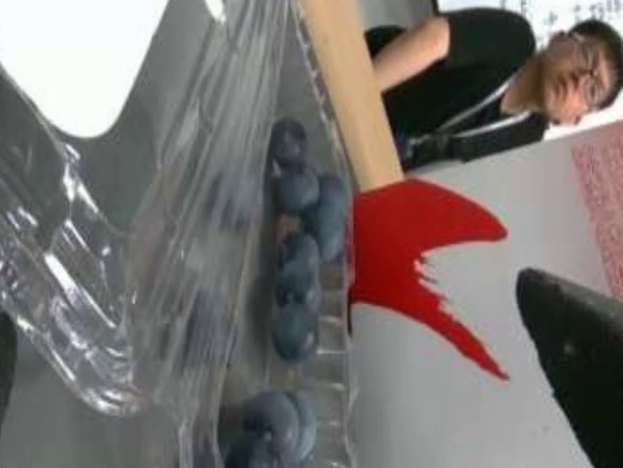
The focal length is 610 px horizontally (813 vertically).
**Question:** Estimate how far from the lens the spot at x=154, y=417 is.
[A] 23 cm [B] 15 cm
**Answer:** [B] 15 cm

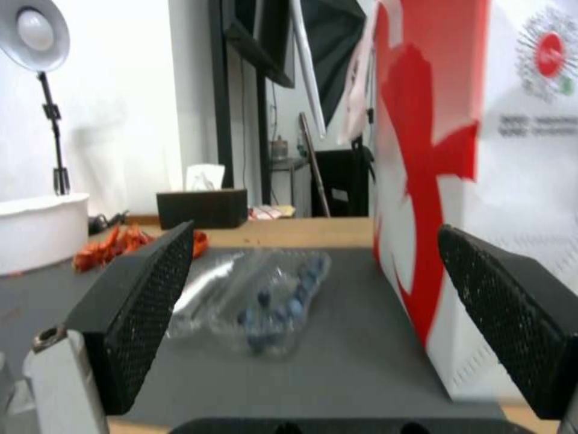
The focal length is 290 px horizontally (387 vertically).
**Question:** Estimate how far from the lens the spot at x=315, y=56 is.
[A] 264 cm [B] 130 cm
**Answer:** [B] 130 cm

